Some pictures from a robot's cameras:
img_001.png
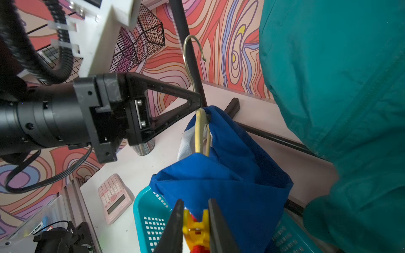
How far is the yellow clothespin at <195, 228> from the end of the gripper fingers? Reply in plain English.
The gap is 1.4 centimetres.
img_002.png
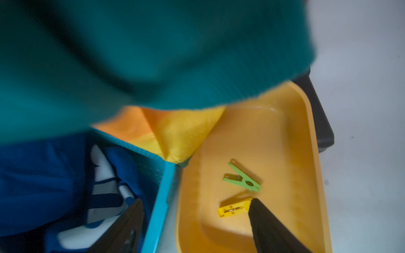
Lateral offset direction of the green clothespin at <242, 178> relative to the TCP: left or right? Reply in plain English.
Going by the photo, right.
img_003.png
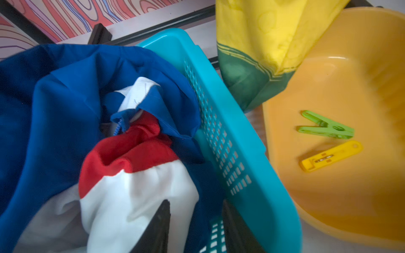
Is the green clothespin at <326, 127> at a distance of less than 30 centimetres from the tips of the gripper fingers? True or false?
true
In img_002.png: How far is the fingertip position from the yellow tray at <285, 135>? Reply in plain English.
I'd put it at 20.2 centimetres.
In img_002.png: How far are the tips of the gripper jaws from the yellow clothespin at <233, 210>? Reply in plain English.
roughly 15.2 centimetres
